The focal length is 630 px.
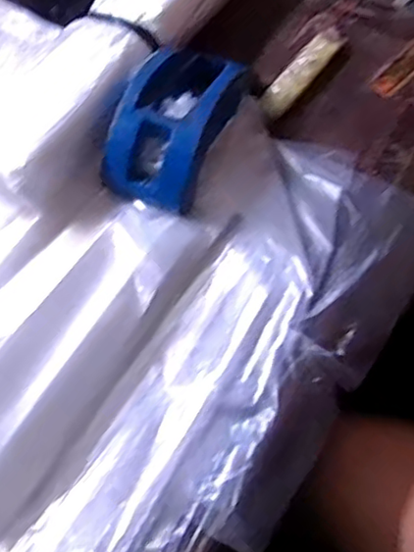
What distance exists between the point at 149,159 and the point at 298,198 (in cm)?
10.3

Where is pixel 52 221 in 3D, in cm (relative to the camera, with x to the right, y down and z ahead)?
(-10.2, -3.6, 41.8)

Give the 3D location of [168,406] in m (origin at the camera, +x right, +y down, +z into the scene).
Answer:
(-0.024, 0.081, 0.394)

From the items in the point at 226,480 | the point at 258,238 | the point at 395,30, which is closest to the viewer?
the point at 226,480

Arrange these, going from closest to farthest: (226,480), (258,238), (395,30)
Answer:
(226,480) < (258,238) < (395,30)

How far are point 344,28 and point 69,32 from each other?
0.207 m

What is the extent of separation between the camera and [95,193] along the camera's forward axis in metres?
0.426

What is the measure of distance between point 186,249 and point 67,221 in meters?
0.082

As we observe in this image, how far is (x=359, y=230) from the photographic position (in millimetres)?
421

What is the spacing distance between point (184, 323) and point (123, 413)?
69 mm

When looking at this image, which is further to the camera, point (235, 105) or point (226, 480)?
point (235, 105)

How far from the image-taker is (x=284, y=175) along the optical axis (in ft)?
1.410

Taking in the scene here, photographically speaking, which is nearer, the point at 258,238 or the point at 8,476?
the point at 8,476

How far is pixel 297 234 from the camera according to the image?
415 mm

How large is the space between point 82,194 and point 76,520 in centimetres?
20.4

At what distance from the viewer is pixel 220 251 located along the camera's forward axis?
42.3 centimetres

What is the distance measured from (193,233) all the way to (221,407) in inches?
4.47

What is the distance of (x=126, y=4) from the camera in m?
0.447

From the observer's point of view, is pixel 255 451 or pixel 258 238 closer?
pixel 255 451

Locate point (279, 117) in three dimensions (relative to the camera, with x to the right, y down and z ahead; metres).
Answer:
(0.052, -0.115, 0.456)

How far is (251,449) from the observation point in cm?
37.9

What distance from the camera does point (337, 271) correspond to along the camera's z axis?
0.416m

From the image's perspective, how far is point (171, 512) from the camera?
1.224 ft
